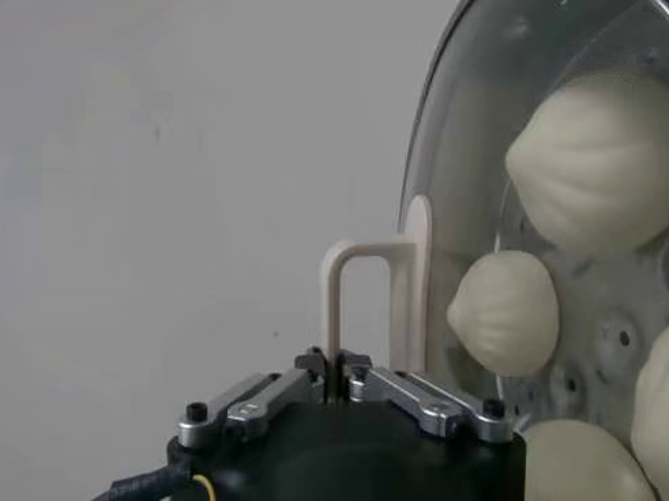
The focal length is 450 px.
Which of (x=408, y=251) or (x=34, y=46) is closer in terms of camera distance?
(x=408, y=251)

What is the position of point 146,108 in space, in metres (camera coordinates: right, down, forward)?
(-0.206, -0.155, 0.477)

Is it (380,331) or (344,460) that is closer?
(344,460)

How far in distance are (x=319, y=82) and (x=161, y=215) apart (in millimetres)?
228

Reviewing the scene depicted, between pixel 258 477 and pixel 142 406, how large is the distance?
42.9cm

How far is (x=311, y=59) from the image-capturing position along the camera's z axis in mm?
493

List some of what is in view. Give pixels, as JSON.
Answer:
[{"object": "lid", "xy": [468, 164]}]

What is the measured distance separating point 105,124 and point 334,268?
0.378 m

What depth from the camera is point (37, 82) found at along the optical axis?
1.520ft

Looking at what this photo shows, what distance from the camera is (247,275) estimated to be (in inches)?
19.59

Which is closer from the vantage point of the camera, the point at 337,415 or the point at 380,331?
the point at 337,415

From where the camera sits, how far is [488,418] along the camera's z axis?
0.157m

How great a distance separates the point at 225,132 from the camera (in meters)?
0.487

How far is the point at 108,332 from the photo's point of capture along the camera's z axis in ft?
1.595

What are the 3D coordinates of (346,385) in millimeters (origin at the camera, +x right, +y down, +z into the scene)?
(6, 66, 220)

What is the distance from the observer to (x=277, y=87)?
49.1cm

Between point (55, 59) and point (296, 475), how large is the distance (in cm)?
52.1

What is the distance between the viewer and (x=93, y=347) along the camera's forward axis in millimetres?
485
